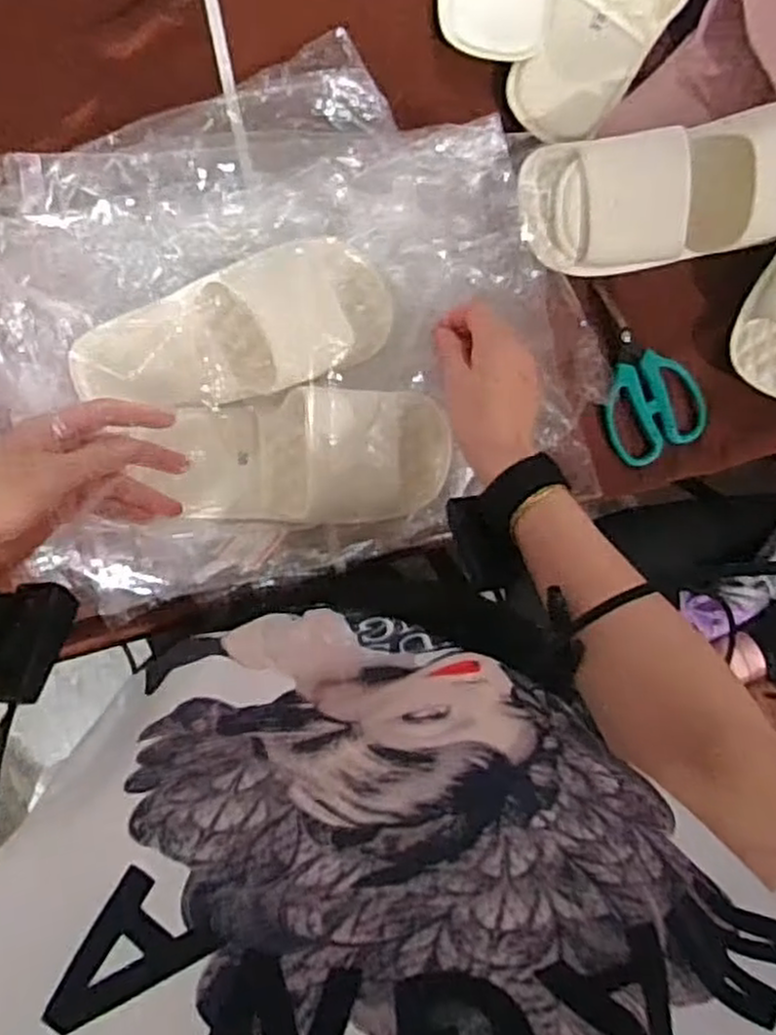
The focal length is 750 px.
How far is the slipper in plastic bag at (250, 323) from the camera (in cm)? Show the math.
Edges: (78, 396), (387, 284)
Physical size across the line of sight ≈ 22.4 cm
Size in the image = sqrt((387 - 78)^2 + (396 - 284)^2) = 329 px
Distance from the camera = focal length * physical size / size in the image = 750 * 22.4 / 329 = 51.1 cm
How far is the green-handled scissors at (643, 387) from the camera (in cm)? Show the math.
Edges: (608, 293), (619, 459)
Physical size across the line of sight ≈ 13.7 cm
Size in the image = sqrt((619 - 608)^2 + (459 - 293)^2) = 166 px
Distance from the camera = focal length * physical size / size in the image = 750 * 13.7 / 166 = 61.9 cm
